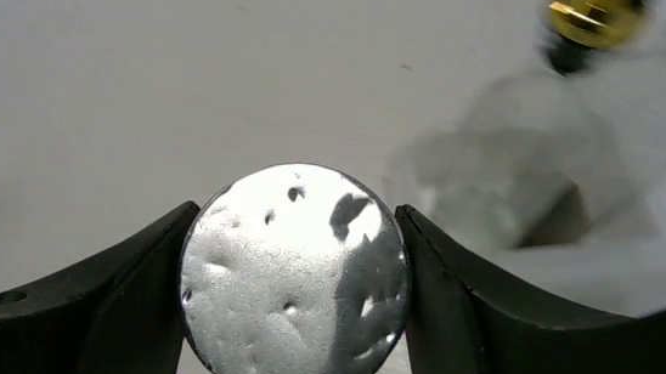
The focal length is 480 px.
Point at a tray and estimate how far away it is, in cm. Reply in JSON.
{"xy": [610, 283], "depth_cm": 35.1}
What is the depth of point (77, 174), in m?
0.464
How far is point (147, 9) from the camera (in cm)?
56.8
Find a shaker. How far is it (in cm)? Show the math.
Pixel: (292, 299)
Endpoints: (179, 284), (410, 284)
Span in the image = 410 - 179 = 231 px
Actual span: about 5.4 cm
Distance from the camera = focal length * actual span / span in the image = 480 * 5.4 / 231 = 11.2 cm
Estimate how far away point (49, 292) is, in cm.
8.0
